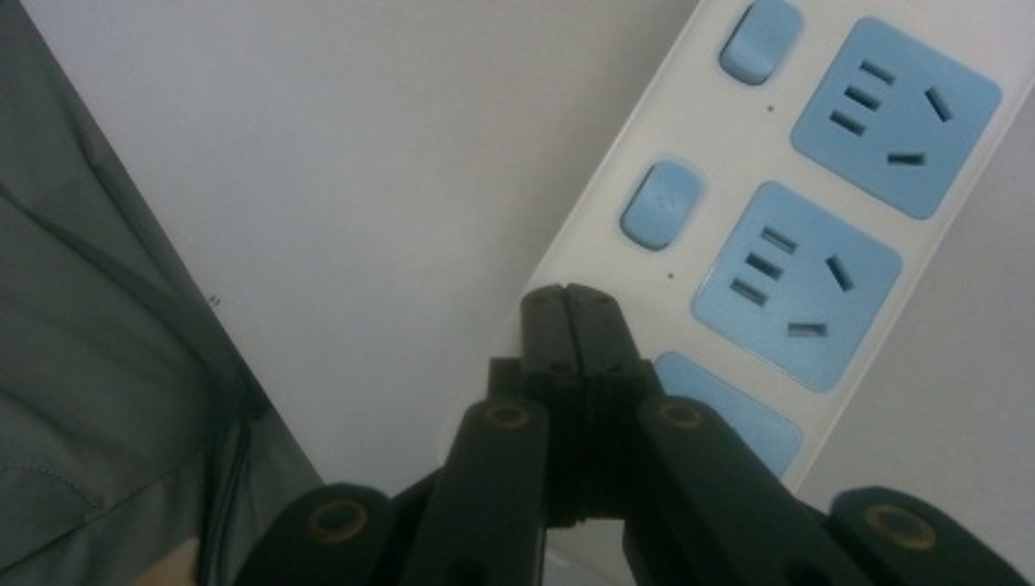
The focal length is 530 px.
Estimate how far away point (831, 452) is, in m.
0.136
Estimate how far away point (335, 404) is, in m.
0.140
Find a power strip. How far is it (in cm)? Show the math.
Pixel: (782, 186)
Opposite edges: (650, 88), (931, 257)
Span in pixels = sqrt((931 - 650)^2 + (257 - 88)^2) = 328 px
Physical span: about 6.8 cm
Distance from the camera = focal length * physical span / span in pixels = 530 * 6.8 / 328 = 11.0 cm
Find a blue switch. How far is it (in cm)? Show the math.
Pixel: (667, 196)
Opposite edges: (640, 242), (684, 166)
Span in pixels = sqrt((684 - 640)^2 + (242 - 166)^2) = 88 px
Physical span: about 1.8 cm
Distance from the camera = focal length * physical span / span in pixels = 530 * 1.8 / 88 = 10.8 cm
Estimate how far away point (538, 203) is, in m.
0.142
